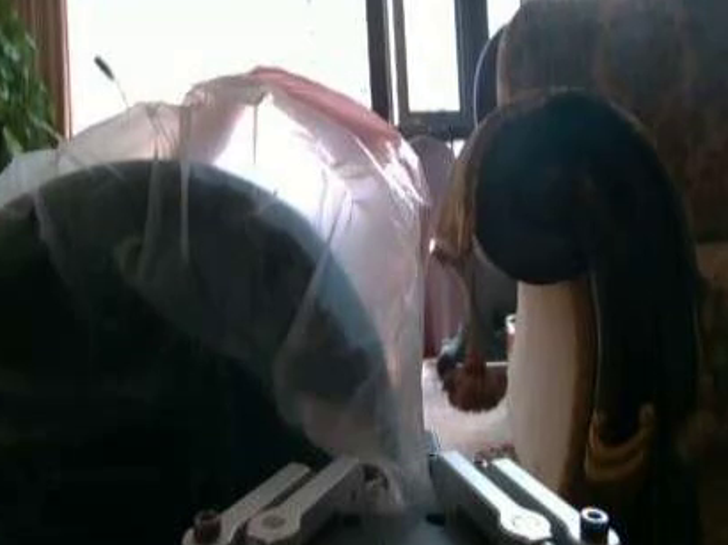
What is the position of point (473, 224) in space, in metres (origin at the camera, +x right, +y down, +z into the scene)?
(0.153, -0.051, 0.826)

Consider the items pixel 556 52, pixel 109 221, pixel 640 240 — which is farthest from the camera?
pixel 556 52

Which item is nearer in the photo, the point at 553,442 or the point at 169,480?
the point at 169,480

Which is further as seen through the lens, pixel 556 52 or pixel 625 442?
pixel 556 52

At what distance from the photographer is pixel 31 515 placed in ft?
0.65

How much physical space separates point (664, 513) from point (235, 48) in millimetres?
3113

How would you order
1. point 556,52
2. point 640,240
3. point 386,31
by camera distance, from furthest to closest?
point 386,31 > point 556,52 > point 640,240

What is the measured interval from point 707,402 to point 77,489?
80.7cm

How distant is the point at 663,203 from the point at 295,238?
73.7cm

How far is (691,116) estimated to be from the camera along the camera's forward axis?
1.27m

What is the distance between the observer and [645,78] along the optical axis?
1292mm

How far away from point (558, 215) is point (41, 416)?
73.9 centimetres

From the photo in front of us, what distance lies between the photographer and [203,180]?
0.20m

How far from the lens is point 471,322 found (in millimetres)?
2556

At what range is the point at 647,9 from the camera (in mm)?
1324

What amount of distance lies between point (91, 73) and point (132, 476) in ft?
12.86

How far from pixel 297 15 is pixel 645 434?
3215 millimetres

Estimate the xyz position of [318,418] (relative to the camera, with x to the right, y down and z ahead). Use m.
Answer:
(-0.017, 0.039, 0.206)

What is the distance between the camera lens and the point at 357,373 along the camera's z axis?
8.09 inches

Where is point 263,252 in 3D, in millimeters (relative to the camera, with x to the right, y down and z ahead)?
(-36, -5, 203)

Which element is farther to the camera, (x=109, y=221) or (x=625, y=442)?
(x=625, y=442)

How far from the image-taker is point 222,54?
11.066 ft

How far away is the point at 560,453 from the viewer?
2.894ft
